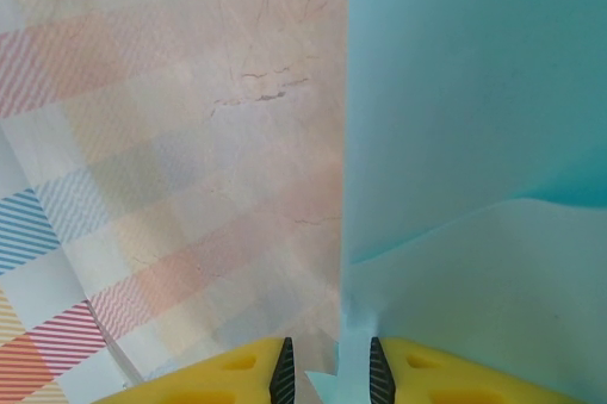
**Which direction, left or right, aligns the end effector with the thin turquoise paper sheet at x=527, y=185?**
right

**wrist view, how much up or down to line the jaws with the thin turquoise paper sheet at x=527, y=185?**
0.048 metres up

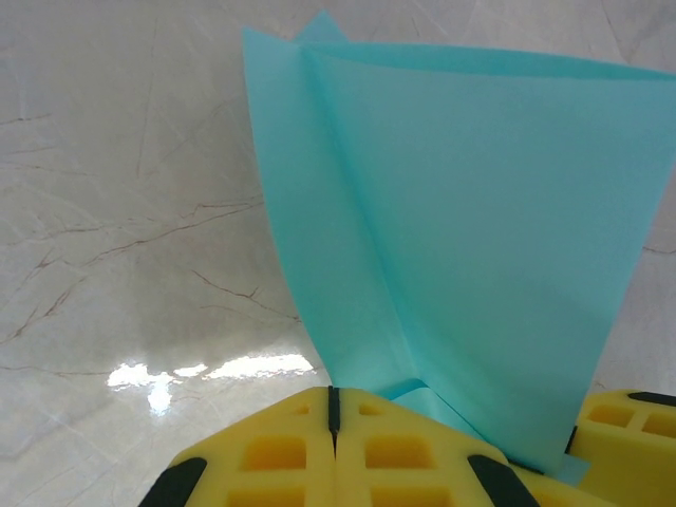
**Which direction, left or right, aligns the end effector with the thin turquoise paper sheet at x=463, y=194?**
right

**wrist view, how much up or down to line the jaws with the thin turquoise paper sheet at x=463, y=194?**
0.044 metres up

